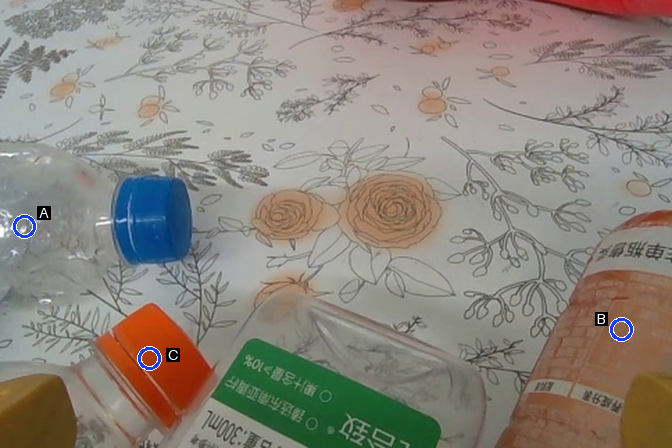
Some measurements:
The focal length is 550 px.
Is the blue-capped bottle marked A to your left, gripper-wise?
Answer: Yes.
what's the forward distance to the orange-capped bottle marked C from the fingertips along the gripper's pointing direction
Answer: About 0.036 metres.
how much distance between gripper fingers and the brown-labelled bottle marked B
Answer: About 0.062 metres.
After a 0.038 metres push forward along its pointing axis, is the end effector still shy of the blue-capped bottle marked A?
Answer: Yes.
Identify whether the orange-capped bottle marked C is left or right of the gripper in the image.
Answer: Left.
